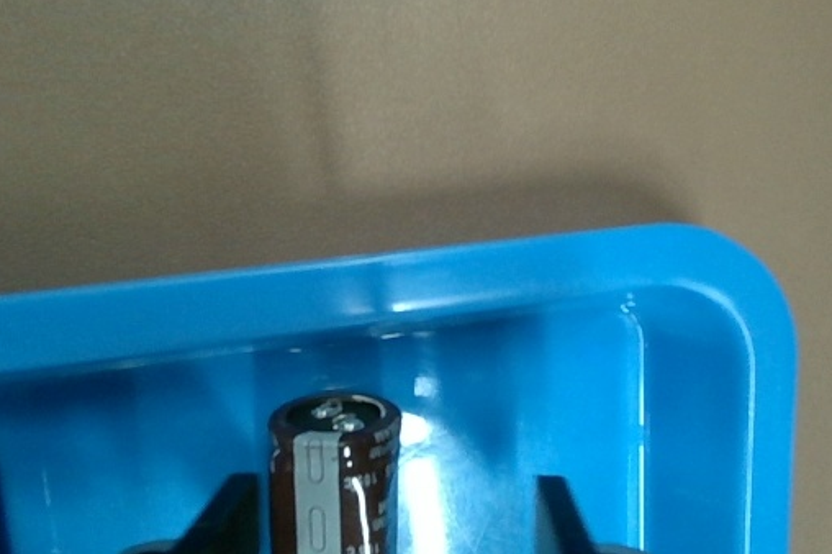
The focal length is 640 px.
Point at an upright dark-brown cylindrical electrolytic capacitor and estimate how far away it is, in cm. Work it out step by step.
Pixel: (336, 526)
Endpoints: (271, 531), (397, 531)
Span in pixels = 397 - 271 = 126 px
Physical span ≈ 2.7 cm
Distance from the camera = focal length × physical span / span in pixels = 640 × 2.7 / 126 = 13.7 cm
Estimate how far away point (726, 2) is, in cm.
16.3
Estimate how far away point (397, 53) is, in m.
0.149
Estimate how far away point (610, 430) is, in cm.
17.7
